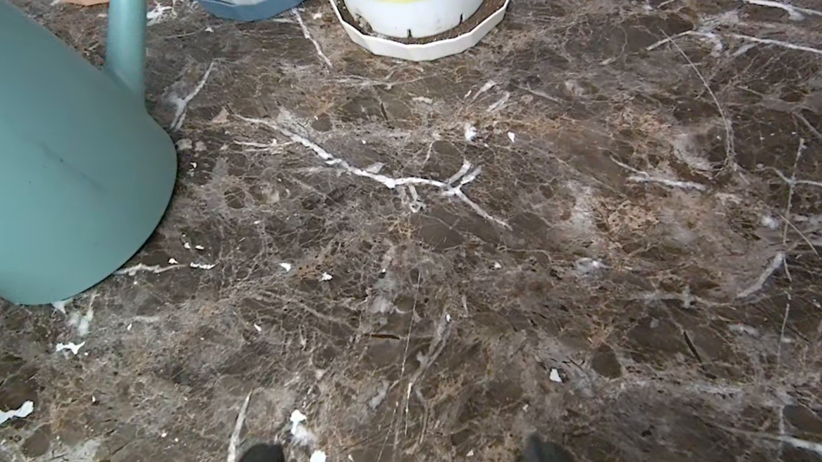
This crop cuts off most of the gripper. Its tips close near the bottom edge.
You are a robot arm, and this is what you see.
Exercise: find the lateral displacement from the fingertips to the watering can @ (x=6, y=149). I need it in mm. 203 mm left
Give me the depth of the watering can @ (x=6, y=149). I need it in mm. approximately 244 mm
